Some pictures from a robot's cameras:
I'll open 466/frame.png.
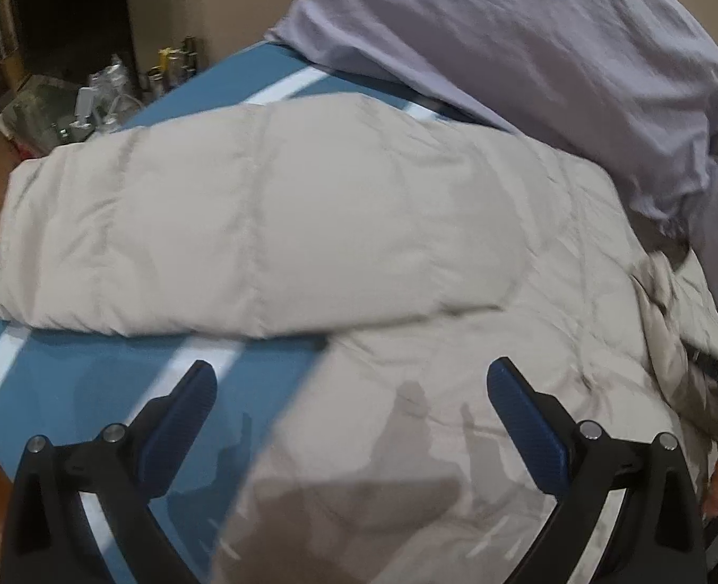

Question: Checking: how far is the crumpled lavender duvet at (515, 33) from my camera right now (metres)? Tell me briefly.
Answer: Somewhere near 0.219 metres.

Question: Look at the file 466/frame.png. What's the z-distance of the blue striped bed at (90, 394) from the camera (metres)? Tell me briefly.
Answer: 0.131 metres.

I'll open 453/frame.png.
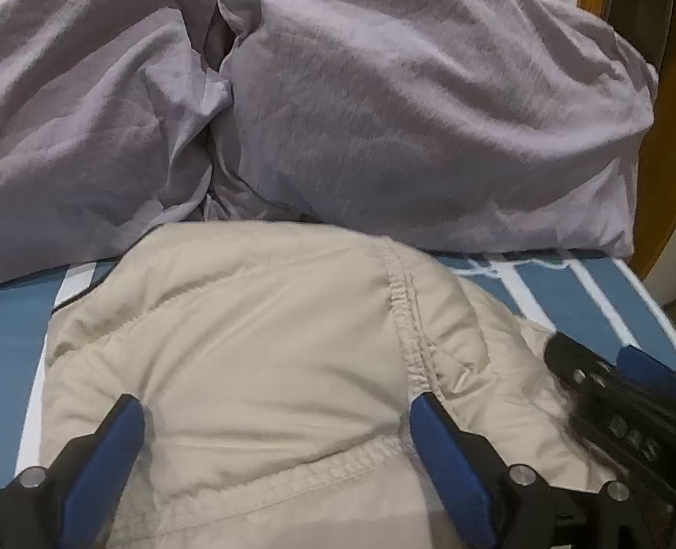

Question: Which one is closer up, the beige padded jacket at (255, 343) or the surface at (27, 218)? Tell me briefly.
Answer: The beige padded jacket at (255, 343) is nearer the lens.

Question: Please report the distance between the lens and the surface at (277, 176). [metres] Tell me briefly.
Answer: The camera is 0.284 metres from the surface at (277, 176).

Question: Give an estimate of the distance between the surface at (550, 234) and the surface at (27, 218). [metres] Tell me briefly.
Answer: Roughly 0.484 metres.

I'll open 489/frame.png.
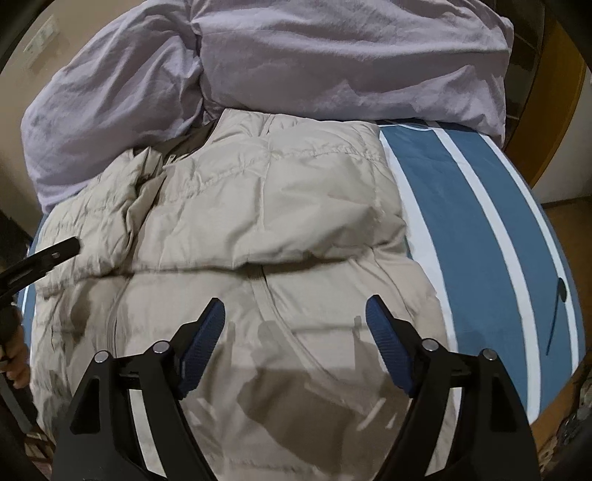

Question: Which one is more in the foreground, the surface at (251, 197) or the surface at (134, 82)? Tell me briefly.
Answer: I'd say the surface at (251, 197).

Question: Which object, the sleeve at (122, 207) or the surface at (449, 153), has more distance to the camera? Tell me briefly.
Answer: The surface at (449, 153) is farther.

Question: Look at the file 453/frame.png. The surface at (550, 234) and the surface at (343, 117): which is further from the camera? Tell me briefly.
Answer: The surface at (550, 234) lies farther out.

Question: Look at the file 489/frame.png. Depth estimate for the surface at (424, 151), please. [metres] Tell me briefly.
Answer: Looks like 0.281 metres.

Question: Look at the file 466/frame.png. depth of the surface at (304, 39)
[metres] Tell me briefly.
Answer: Close to 0.302 metres.

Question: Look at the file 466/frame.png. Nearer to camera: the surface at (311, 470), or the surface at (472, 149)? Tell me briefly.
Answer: The surface at (311, 470) is the nearer one.

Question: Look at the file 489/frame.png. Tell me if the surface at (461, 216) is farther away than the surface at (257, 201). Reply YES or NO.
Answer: YES

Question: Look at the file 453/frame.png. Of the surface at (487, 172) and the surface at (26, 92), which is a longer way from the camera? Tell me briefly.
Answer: Probably the surface at (487, 172).

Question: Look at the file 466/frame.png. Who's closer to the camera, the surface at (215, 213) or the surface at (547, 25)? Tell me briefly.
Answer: The surface at (215, 213) is nearer.

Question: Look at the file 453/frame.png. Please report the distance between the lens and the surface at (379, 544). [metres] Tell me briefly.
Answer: It's 0.089 metres away.

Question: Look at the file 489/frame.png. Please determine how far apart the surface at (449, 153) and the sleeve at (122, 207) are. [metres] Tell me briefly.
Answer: roughly 0.435 metres

